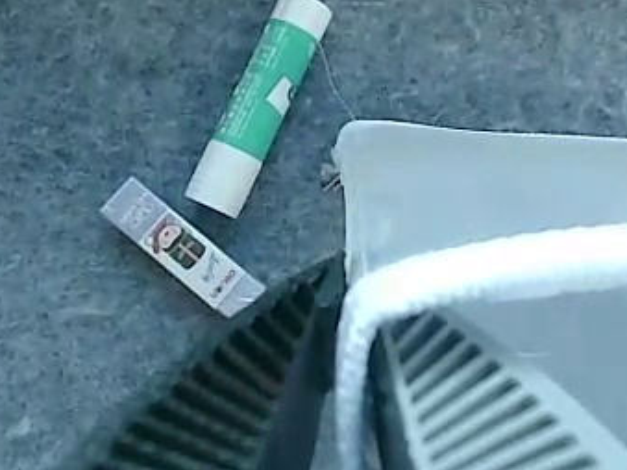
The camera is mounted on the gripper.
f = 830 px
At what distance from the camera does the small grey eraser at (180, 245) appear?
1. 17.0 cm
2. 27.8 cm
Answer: 2
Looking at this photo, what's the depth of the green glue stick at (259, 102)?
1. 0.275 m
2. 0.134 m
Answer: 1
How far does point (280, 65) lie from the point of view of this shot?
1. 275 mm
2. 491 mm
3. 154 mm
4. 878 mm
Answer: 1
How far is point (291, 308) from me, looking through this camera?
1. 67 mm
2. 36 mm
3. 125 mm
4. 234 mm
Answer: 3
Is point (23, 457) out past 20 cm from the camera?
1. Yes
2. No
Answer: 1
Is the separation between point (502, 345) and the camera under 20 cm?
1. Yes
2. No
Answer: 1
